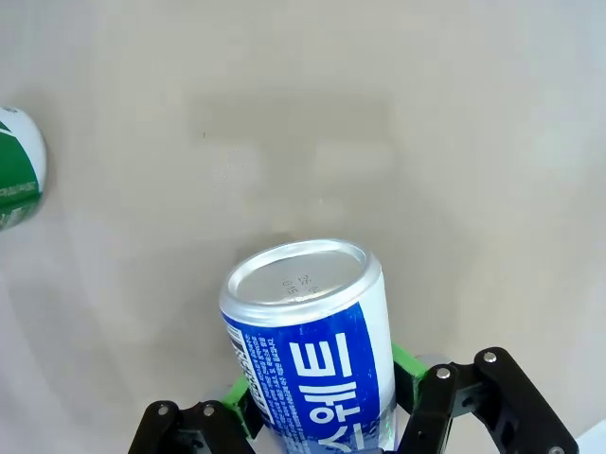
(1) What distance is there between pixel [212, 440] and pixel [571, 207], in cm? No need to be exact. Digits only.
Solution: 20
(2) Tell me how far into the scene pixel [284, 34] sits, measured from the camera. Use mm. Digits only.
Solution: 116
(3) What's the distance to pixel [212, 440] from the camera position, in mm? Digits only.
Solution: 85
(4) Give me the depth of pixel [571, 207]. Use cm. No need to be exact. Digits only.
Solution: 15
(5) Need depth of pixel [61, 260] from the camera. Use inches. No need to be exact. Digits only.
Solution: 5
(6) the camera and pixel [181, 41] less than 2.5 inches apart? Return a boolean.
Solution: False
